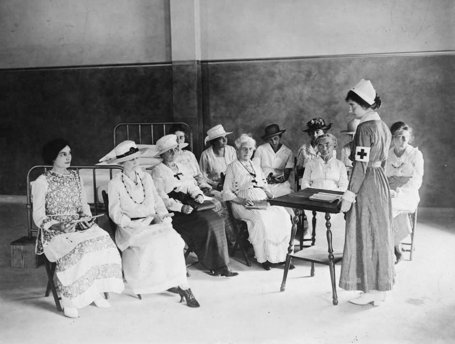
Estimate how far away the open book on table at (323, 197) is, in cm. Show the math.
Endpoints: (311, 195), (339, 199)
Real size ≈ 27.1 cm
Size in pixels = √((339 - 311)² + (199 - 195)²) = 28 px
Focal length ≈ 440 px
Depth = focal length · real size / size in pixels = 440 · 27.1 / 28 = 425.9 cm
